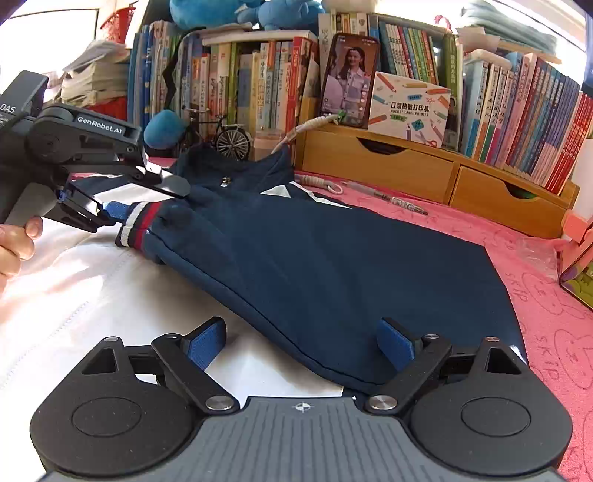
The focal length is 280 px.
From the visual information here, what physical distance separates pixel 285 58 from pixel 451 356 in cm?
46.8

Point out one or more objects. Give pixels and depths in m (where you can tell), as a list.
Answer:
- pink cover [537,297]: 0.225 m
- pen [393,200]: 0.372 m
- pink box [578,260]
- cuff [135,226]: 0.182 m

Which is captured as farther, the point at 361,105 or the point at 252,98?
the point at 252,98

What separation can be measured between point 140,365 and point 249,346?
0.224 feet

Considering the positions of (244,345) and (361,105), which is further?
(361,105)

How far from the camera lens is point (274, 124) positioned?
0.438m

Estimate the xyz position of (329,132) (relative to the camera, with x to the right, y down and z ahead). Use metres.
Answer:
(0.039, -0.182, 0.383)

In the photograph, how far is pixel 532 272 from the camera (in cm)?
26.4

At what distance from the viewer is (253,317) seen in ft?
0.408

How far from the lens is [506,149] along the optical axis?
1.103 ft

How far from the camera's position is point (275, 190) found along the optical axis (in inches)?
12.00

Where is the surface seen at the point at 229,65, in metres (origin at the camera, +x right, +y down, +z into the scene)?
(-0.129, -0.336, 0.395)

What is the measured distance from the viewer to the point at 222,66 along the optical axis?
0.395 meters

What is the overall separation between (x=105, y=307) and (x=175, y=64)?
0.466 m

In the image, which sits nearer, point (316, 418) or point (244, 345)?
point (316, 418)

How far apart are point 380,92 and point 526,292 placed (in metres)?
0.321

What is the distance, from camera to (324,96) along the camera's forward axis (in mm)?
392

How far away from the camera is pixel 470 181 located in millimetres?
352
